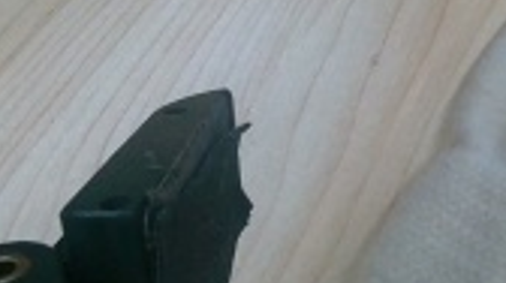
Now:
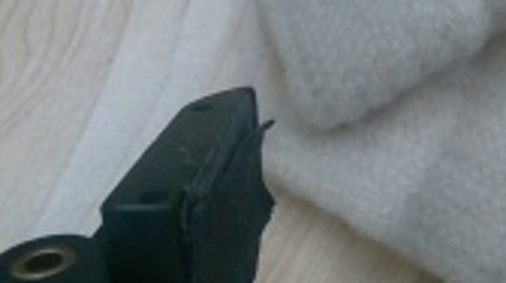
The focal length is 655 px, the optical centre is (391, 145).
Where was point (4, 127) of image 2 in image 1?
hidden
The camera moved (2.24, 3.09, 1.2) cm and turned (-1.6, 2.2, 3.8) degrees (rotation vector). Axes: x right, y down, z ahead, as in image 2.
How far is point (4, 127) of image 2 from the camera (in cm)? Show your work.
Match in image 1: hidden, so can't triangulate
Depth by eye ≈ 17.3 cm
